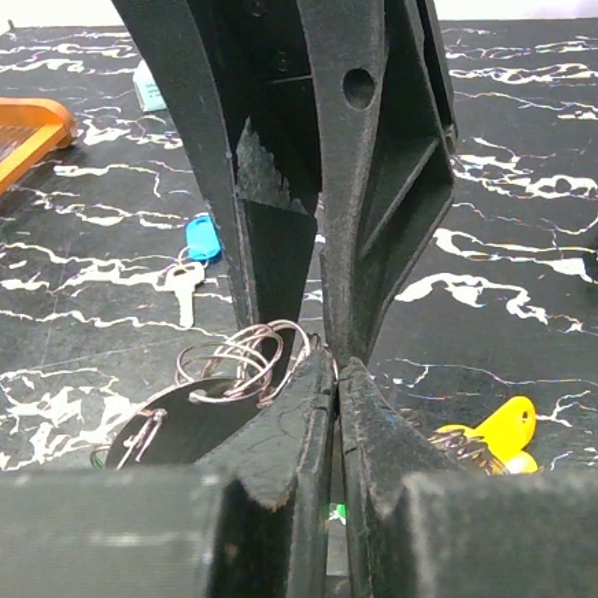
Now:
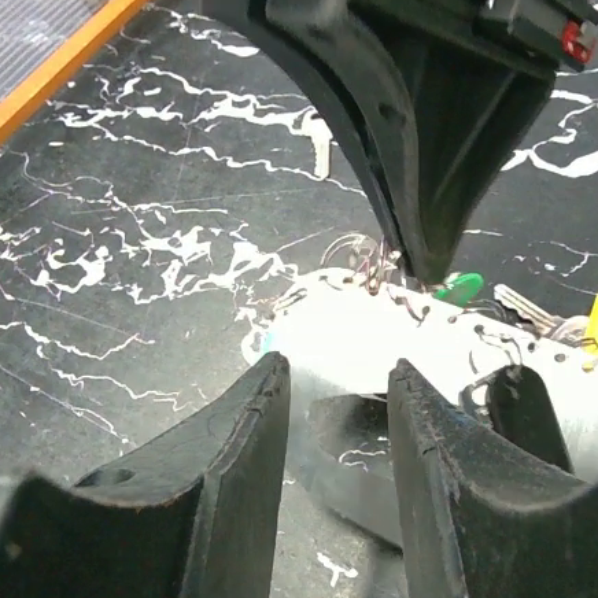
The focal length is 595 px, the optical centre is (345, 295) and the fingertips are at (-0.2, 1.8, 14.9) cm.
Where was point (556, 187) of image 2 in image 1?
[395, 311]
